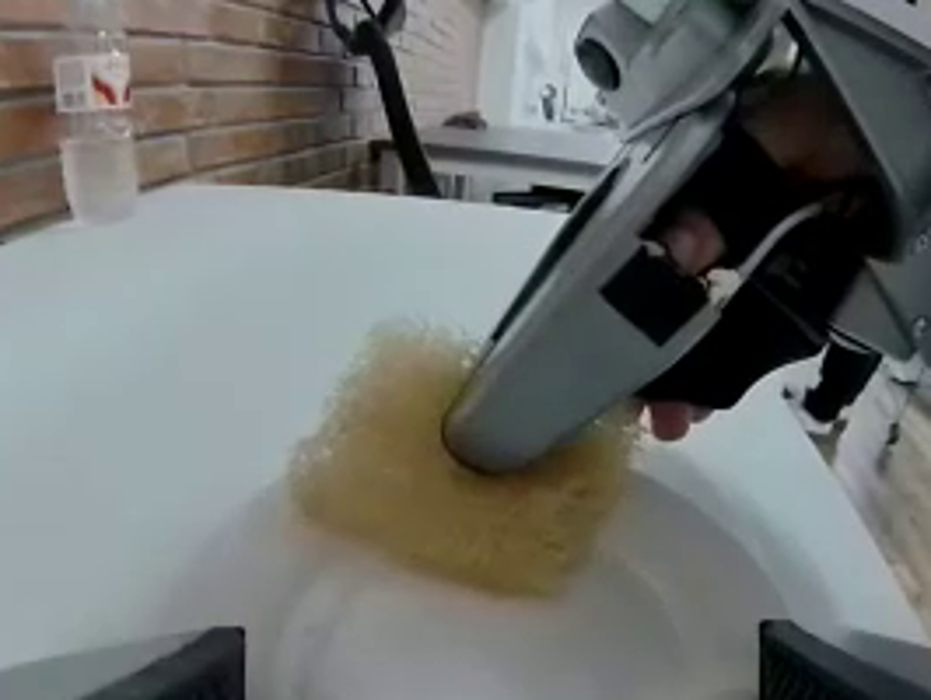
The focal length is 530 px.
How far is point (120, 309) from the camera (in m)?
0.266
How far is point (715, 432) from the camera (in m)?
0.214
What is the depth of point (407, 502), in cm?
14.7
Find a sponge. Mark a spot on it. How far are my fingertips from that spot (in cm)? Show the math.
Where the fingertips would meet: at (550, 622), depth ≈ 11.0 cm
Sponge: at (379, 477), depth ≈ 14.7 cm
Forward = object depth − fingertip depth = 14.7 − 11.0 = 3.7 cm
Right of the fingertips ≈ -4.6 cm
Down from the fingertips ≈ -2.5 cm
Total distance = √(forward² + right² + down²) = √(3.7² + (-4.6)² + (-2.5)²) = 6.4 cm
